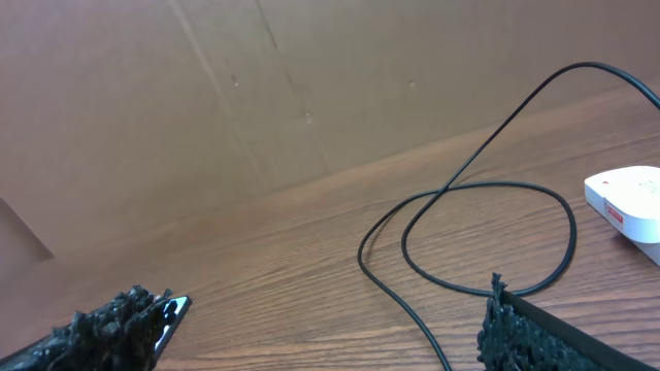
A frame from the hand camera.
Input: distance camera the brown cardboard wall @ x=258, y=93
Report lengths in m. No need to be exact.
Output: The brown cardboard wall @ x=258, y=93 sits about 0.61 meters away.
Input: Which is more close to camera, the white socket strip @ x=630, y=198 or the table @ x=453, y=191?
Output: The white socket strip is in front.
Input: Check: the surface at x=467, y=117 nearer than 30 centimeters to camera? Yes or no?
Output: No.
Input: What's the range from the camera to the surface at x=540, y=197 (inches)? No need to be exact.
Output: About 15 inches.
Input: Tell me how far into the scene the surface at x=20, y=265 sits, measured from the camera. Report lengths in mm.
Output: Depth: 893 millimeters.
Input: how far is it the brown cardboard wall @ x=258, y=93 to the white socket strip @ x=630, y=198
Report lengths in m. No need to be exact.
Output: Around 0.54 meters.
